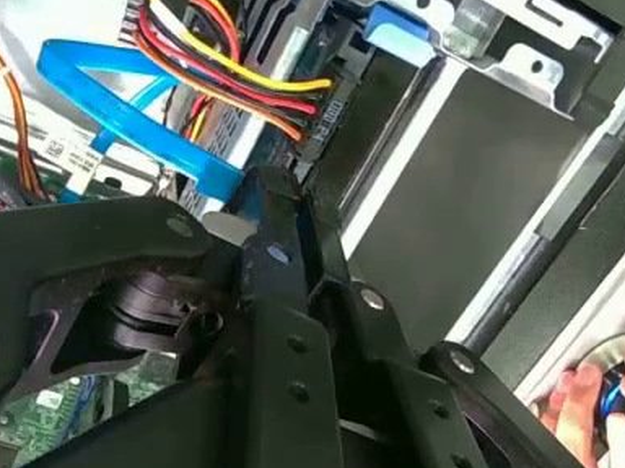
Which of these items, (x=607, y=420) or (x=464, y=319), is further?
(x=607, y=420)

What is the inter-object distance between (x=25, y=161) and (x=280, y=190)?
0.16 m

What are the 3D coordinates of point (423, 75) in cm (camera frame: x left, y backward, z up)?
(-2.8, -17.3, 4.1)

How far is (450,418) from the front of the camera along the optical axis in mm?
93

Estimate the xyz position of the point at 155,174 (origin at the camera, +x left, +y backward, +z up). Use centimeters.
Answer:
(7.9, -32.2, 3.0)

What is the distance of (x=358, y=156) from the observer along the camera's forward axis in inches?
7.02

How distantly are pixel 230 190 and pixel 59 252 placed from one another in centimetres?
7.4

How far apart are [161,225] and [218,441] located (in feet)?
0.14

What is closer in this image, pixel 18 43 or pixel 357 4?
pixel 357 4

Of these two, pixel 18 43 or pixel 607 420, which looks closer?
pixel 18 43

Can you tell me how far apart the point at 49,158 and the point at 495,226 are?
6.69 inches

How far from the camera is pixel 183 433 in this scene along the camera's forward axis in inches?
2.94

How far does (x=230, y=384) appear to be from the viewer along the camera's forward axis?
0.279 ft

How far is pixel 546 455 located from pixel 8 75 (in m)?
0.26

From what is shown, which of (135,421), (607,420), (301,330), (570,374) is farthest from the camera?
(570,374)

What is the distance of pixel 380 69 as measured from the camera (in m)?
0.17

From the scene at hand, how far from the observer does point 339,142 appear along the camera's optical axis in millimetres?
175

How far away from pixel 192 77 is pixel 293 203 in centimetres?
4.5

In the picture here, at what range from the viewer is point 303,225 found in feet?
0.48

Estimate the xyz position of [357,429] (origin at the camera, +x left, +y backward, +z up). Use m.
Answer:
(-0.006, -0.092, -0.028)

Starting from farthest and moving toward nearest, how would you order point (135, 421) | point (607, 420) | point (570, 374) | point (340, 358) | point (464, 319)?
1. point (570, 374)
2. point (607, 420)
3. point (464, 319)
4. point (340, 358)
5. point (135, 421)

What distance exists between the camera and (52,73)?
6.13 inches

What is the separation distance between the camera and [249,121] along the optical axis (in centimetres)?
17.4
